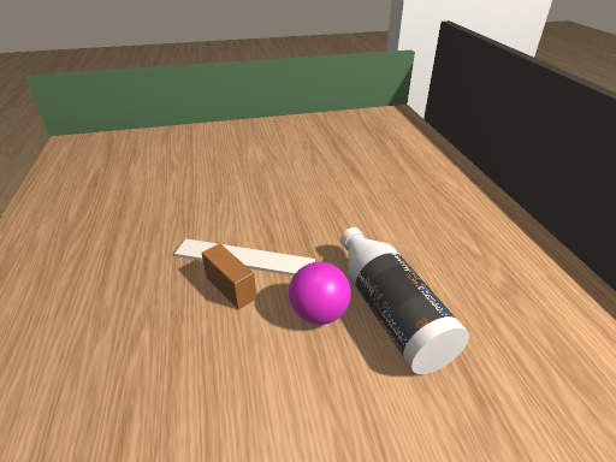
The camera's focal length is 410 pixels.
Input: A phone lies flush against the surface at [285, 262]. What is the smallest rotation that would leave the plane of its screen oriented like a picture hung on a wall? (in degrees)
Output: 90
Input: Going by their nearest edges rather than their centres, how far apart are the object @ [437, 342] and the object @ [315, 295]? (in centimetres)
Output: 1.2
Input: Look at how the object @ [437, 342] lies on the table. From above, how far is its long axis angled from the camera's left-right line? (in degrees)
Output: 68
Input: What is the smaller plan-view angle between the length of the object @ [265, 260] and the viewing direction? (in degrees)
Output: 77
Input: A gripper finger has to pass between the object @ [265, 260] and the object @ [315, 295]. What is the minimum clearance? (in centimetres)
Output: 3.2
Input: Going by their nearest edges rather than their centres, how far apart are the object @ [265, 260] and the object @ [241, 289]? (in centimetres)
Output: 0.8
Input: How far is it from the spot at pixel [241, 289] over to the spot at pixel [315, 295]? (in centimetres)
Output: 9.8
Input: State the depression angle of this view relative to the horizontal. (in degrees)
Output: 38
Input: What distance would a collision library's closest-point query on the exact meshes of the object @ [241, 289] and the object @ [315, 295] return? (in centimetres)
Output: 4.5
